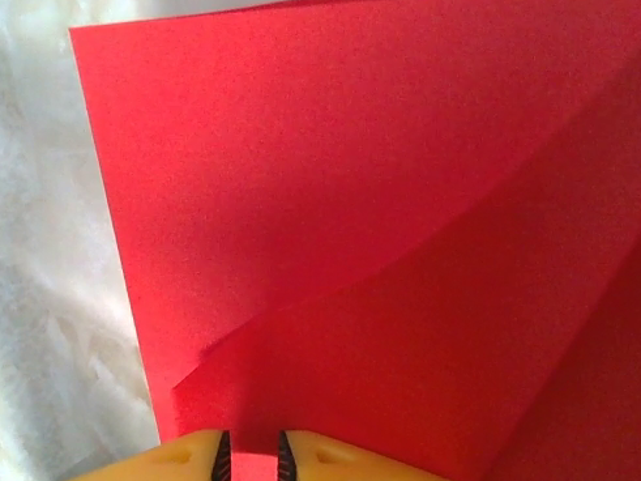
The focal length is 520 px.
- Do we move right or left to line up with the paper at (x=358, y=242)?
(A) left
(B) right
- (B)
